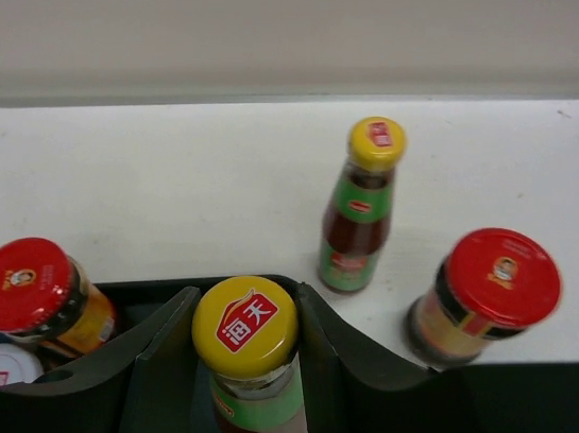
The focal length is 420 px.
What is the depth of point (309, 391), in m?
0.102
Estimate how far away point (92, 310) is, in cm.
31.0
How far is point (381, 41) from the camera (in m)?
0.474
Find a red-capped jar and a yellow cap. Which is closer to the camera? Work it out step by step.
Red-capped jar: at (497, 286), depth ≈ 25.0 cm
Yellow cap: at (244, 326), depth ≈ 12.1 cm
Depths: 12.1 < 25.0
Closer: yellow cap
